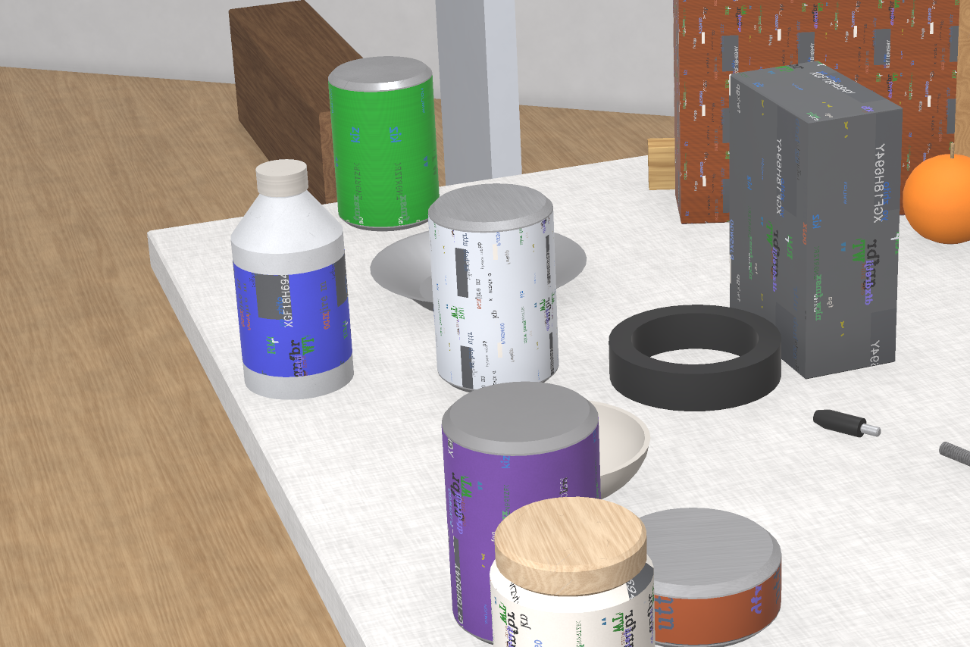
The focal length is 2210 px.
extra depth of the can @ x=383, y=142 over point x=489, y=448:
0.54 m
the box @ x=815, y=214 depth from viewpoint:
1.28 m
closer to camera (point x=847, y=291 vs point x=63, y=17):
point x=847, y=291
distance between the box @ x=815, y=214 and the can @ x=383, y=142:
0.38 m
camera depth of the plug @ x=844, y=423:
1.24 m
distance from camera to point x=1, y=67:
5.36 m
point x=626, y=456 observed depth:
1.21 m
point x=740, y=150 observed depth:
1.35 m
